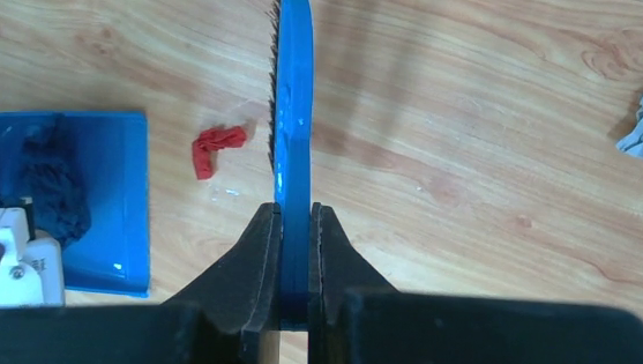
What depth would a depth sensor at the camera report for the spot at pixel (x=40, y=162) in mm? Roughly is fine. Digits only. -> 310
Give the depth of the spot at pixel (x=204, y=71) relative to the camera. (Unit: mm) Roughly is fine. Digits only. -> 294
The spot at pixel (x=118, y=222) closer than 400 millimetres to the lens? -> Yep
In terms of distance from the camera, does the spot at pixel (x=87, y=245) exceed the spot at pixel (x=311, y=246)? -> Yep
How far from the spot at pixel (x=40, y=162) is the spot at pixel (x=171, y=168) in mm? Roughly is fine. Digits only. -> 86
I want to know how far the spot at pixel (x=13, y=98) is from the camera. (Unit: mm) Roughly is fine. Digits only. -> 315
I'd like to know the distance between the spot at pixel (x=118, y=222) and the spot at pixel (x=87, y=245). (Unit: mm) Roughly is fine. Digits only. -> 31
